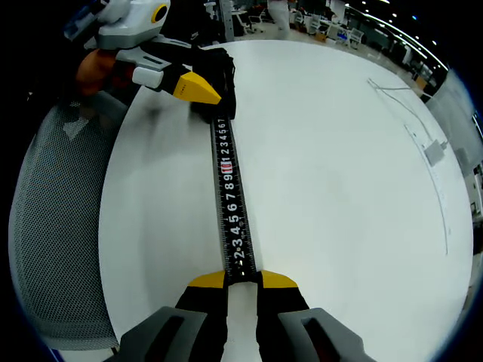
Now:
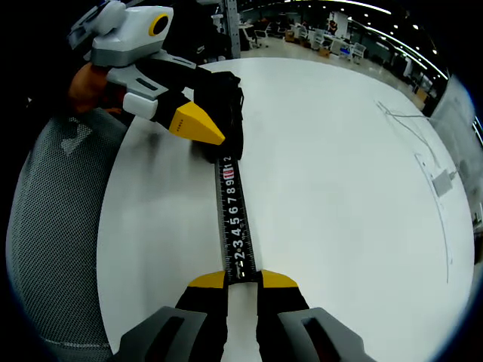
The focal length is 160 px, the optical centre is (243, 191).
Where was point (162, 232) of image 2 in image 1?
[161, 190]
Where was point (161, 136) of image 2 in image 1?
[161, 110]
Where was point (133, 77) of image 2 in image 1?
[140, 55]
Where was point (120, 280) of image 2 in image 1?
[119, 244]
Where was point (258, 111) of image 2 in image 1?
[251, 84]
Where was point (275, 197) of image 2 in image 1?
[266, 153]
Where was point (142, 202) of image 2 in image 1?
[143, 167]
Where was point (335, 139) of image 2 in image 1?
[324, 108]
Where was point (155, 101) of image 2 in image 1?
[161, 72]
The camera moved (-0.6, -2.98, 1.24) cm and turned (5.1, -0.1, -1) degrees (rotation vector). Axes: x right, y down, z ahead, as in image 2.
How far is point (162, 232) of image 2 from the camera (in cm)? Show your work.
In image 1: (161, 190)
Lens distortion: too large to triangulate
Depth by eye ~ 14.2 cm
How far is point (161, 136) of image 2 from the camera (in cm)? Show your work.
In image 1: (161, 110)
Lens distortion: too large to triangulate
Depth by eye ~ 20.6 cm
